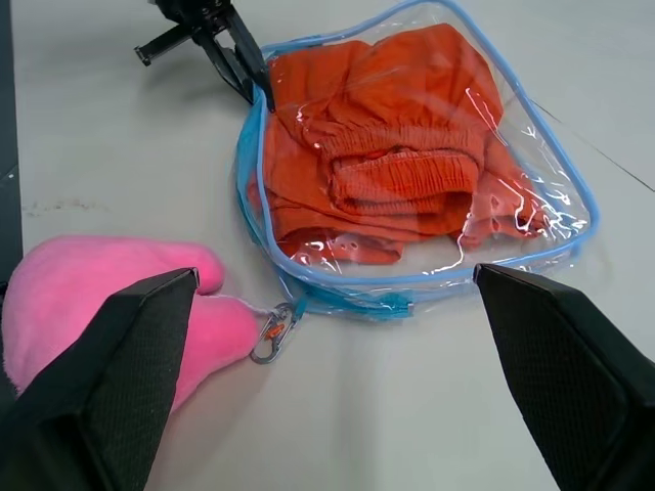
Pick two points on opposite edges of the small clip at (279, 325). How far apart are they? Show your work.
Real size ≈ 3.7 cm
Opposite edges: (257, 364), (292, 304)
Size in pixels = sqrt((292 - 257)^2 + (364 - 304)^2) = 69 px
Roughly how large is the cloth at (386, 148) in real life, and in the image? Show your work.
Real size ≈ 16.5 cm
Opposite edges: (264, 171), (496, 128)
Size in pixels = sqrt((496 - 264)^2 + (171 - 128)^2) = 236 px
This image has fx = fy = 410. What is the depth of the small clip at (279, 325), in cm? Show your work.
Distance = focal length * real size / size in pixels = 410 * 3.7 / 69 = 22.0 cm
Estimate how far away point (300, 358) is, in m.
0.227
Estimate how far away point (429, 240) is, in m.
0.256
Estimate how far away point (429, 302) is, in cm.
24.2
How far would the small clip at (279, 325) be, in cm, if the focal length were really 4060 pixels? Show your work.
Distance = focal length * real size / size in pixels = 4060 * 3.7 / 69 = 217.7 cm
